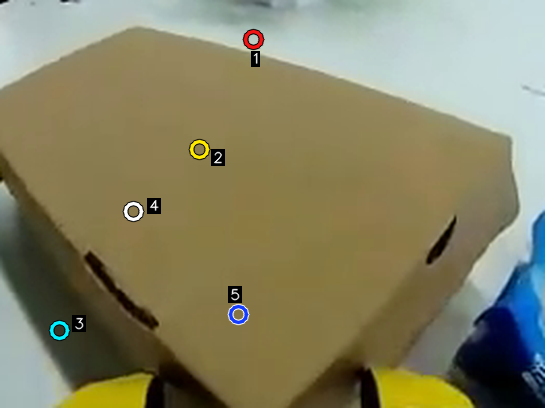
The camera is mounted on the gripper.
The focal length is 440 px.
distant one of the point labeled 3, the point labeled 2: the point labeled 3
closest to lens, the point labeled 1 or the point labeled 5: the point labeled 5
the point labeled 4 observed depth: 14.1 centimetres
